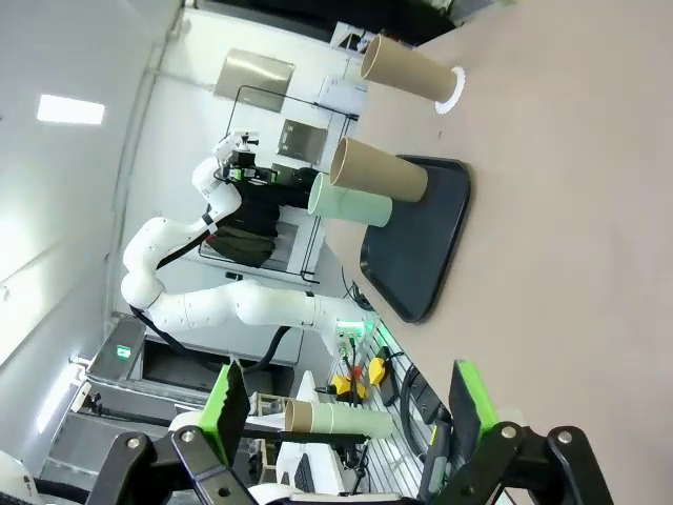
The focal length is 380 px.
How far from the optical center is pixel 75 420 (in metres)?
2.866

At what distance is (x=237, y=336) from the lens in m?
4.550

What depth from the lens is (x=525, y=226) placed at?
1.314 feet

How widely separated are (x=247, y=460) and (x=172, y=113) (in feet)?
12.467

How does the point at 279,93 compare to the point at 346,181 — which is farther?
the point at 279,93

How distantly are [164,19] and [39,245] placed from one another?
2.933 m

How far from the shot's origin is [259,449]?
3010 millimetres

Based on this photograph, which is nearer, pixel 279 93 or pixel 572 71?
pixel 572 71

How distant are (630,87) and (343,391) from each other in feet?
3.139

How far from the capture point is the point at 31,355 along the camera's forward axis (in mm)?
2484

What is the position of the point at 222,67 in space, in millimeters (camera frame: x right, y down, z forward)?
(-1324, -2217, 3815)

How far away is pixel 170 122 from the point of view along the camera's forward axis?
391.1cm

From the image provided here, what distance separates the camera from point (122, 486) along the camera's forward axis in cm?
7.3

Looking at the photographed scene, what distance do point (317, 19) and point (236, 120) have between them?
2.004 metres

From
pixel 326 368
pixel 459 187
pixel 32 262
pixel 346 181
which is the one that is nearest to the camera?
pixel 459 187

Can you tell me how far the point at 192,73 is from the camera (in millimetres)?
3779

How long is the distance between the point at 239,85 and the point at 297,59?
727mm

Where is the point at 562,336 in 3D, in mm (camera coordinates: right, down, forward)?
(215, 71, 320)

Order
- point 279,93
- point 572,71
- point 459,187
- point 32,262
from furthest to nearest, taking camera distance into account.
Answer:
point 279,93
point 32,262
point 459,187
point 572,71

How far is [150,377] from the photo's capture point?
490.1 centimetres

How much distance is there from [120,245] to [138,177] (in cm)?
88.2

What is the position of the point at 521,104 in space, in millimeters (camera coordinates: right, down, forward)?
(239, -207, 431)
